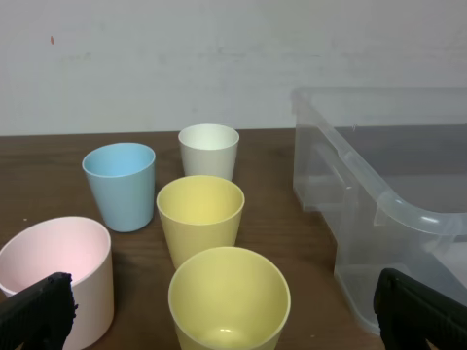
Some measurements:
(1) how big is the light blue cup at (117, 165) lengthwise
Solution: 10.0 cm.
(2) The light blue cup at (117, 165) width?
Solution: 6.6 cm.
(3) What distance is there between the light blue cup at (117, 165) and the yellow cup at (199, 200)?
Solution: 11.4 cm.
